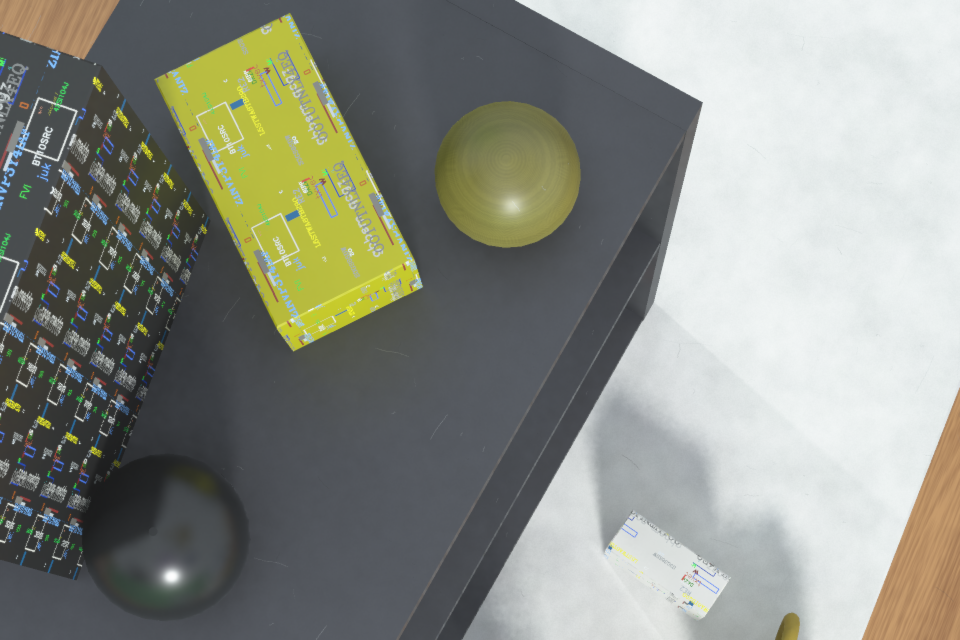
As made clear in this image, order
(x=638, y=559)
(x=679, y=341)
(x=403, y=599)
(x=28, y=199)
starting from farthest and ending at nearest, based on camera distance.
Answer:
(x=679, y=341)
(x=638, y=559)
(x=403, y=599)
(x=28, y=199)

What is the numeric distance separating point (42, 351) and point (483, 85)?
0.314 m

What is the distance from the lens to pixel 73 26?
8.902 feet

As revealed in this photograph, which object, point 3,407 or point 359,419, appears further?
point 359,419

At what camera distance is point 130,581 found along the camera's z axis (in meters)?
1.096

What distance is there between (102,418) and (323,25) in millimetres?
225

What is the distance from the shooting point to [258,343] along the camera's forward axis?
117.6cm

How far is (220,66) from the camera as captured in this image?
3.681 ft

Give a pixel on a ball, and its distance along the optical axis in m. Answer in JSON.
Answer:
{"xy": [507, 174], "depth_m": 1.118}

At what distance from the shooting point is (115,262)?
1.023 metres

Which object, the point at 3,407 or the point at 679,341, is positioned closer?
the point at 3,407

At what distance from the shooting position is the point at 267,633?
1.156 metres

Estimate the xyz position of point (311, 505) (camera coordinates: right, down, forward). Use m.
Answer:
(-0.077, 0.085, 1.164)

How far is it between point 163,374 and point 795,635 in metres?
0.617

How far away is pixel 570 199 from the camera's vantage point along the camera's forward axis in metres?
1.138

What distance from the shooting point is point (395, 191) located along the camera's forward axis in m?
1.185

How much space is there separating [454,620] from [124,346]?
0.672 meters

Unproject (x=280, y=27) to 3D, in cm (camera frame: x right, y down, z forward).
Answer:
(-8.8, -12.9, 112.4)
